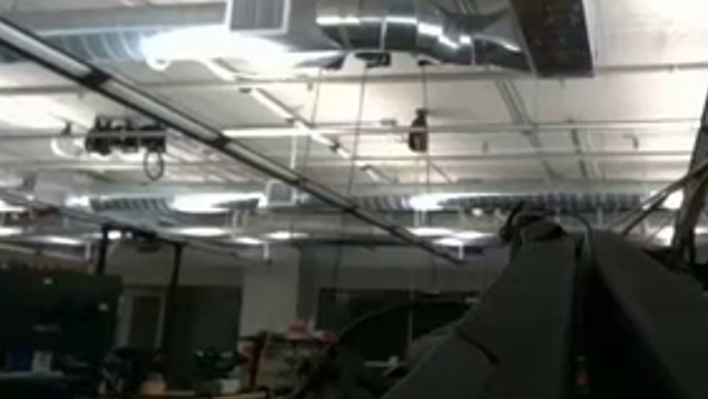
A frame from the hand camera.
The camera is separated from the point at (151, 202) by 5.61 m.
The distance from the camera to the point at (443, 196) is 5.29 m.
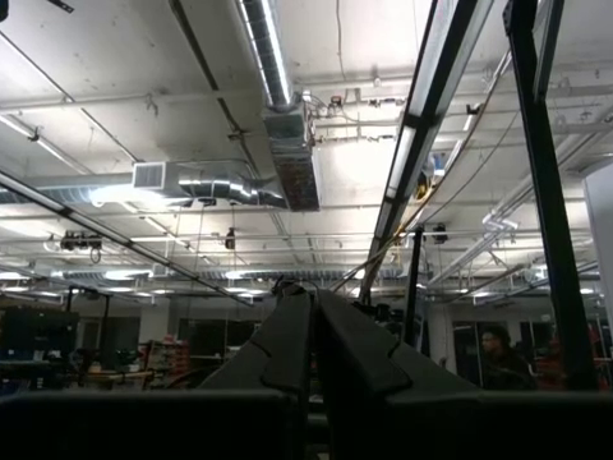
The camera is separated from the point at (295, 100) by 2.65 m.
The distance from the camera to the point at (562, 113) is 3.02 m.
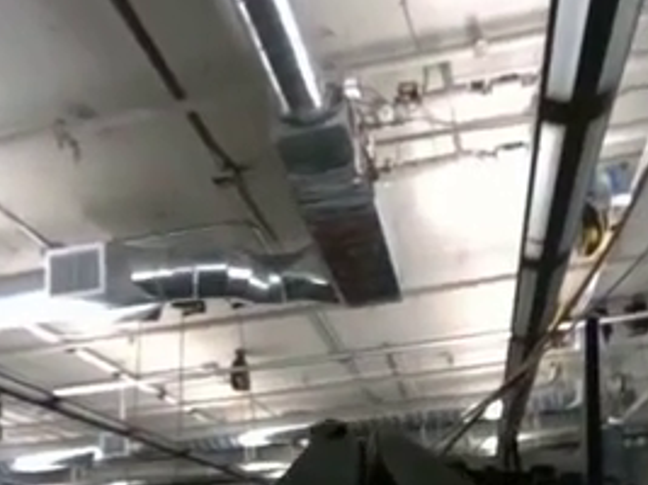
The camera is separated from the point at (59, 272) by 3.53 m.
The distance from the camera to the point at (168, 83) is 2.92 m.
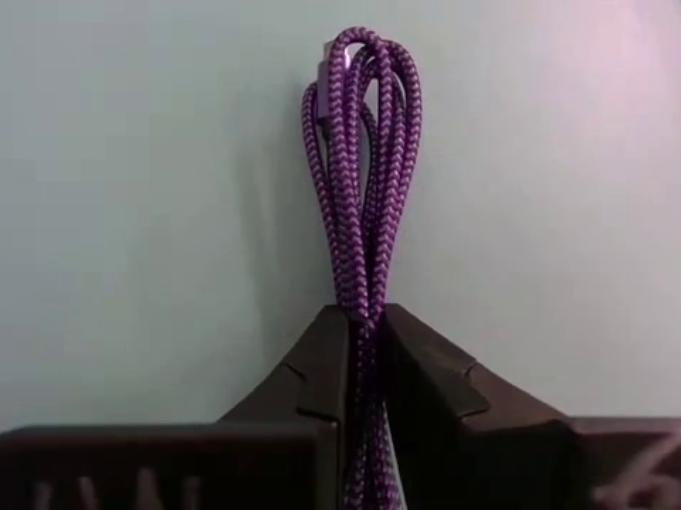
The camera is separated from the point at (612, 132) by 0.14 m.
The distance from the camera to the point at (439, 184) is 0.12 m.
